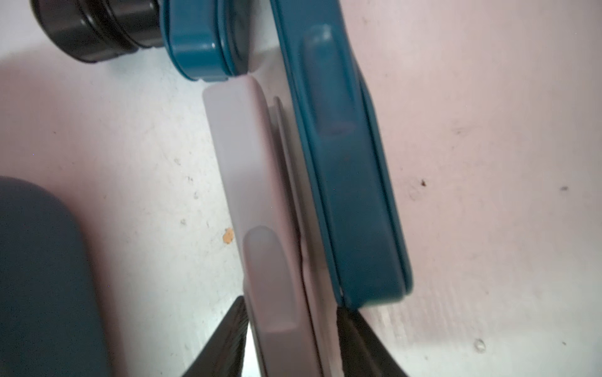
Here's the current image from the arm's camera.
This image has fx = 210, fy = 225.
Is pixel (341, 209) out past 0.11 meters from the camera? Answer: nope
